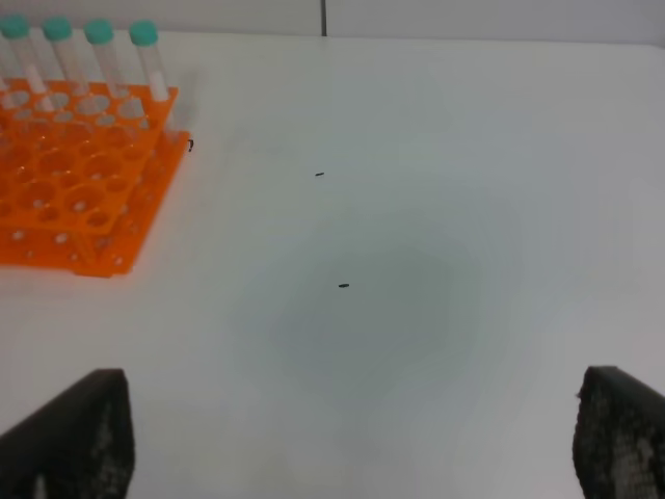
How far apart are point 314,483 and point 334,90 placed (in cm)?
39.3

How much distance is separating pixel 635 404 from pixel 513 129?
1.660 feet

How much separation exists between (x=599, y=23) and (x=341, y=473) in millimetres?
535

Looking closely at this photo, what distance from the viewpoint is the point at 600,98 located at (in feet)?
1.96

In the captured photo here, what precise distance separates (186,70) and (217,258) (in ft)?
0.88

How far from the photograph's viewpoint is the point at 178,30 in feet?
2.34

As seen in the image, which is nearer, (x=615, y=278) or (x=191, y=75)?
(x=615, y=278)

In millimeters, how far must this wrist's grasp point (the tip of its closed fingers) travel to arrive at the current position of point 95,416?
46

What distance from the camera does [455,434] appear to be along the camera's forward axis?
1.259 feet

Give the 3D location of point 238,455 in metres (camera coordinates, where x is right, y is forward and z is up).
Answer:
(-0.055, 0.380, -0.122)

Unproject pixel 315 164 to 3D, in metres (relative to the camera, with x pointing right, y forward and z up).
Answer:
(-0.013, 0.553, 0.079)

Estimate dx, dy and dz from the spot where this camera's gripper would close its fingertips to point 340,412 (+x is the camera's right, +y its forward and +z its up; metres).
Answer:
(0.002, 0.276, -0.069)

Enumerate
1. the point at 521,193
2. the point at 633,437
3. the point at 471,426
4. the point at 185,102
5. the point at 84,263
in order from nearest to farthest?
the point at 633,437
the point at 471,426
the point at 84,263
the point at 521,193
the point at 185,102

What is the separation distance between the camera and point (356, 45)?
0.68m

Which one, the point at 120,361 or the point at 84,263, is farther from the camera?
the point at 84,263

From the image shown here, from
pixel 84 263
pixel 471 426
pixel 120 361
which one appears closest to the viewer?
pixel 471 426

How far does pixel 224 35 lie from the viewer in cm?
70.2

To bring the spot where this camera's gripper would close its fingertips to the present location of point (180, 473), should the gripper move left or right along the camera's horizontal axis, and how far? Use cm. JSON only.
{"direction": "left", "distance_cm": 9.3}

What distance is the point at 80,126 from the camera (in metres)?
0.51

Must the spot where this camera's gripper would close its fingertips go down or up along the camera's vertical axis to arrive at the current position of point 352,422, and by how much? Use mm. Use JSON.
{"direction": "down", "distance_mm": 74}

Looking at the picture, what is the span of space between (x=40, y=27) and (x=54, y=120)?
0.30 metres

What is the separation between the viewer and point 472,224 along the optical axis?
498mm

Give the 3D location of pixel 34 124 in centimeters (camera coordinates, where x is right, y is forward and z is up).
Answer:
(-23.6, 50.6, 10.4)

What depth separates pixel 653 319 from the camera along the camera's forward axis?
43.2cm

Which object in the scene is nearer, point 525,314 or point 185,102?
point 525,314

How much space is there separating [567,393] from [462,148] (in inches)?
9.64

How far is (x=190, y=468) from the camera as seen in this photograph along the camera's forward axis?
1.232 feet
